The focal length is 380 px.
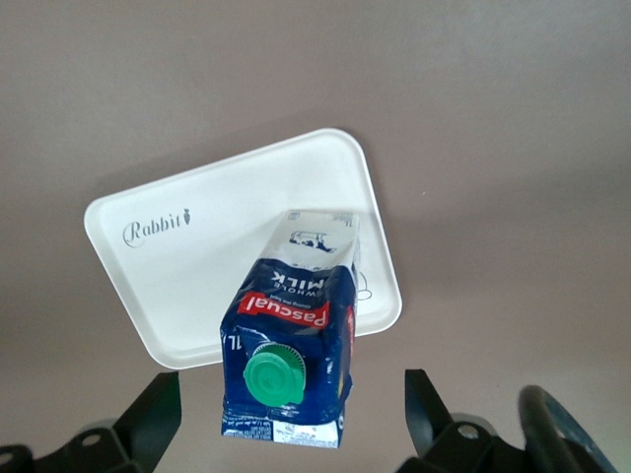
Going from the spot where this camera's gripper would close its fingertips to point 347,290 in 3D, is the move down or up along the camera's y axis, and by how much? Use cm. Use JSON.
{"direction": "up", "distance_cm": 2.5}

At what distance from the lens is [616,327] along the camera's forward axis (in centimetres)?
39.0

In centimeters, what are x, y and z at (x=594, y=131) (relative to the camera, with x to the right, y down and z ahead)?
(24.1, -9.3, 33.0)

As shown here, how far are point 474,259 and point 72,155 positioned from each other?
0.42 metres

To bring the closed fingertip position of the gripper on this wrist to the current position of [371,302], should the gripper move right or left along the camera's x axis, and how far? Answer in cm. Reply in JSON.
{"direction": "right", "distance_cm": 6.8}

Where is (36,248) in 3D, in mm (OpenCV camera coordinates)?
(-322, 12, 433)

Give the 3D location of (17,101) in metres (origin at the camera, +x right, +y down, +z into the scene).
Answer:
(-0.301, -0.137, 0.379)

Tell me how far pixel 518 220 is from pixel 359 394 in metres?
0.27

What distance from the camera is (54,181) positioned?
0.40 meters

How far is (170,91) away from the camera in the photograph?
1.177 ft

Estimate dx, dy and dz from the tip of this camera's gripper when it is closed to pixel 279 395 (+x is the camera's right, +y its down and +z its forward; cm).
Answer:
(-0.9, 2.3, 3.6)

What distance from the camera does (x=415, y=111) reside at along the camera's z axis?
341 millimetres

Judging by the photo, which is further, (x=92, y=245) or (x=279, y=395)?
(x=92, y=245)

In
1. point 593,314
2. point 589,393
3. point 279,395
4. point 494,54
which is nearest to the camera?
point 279,395

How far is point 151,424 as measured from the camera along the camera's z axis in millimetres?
123

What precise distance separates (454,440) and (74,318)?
19.40 inches

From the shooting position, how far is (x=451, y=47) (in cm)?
32.1

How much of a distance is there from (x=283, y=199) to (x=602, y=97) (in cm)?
29.3

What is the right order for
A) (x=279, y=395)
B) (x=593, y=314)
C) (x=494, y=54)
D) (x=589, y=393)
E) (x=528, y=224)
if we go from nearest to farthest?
(x=279, y=395)
(x=494, y=54)
(x=528, y=224)
(x=593, y=314)
(x=589, y=393)

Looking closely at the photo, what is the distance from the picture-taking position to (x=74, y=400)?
0.51 meters

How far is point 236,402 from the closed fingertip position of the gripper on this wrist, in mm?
70

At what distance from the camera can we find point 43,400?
51.4 centimetres

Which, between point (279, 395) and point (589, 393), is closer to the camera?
point (279, 395)

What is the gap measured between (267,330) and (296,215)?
0.17 meters

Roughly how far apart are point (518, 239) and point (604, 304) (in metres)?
0.12

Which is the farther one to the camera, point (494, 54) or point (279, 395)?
point (494, 54)

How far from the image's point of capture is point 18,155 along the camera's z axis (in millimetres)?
397
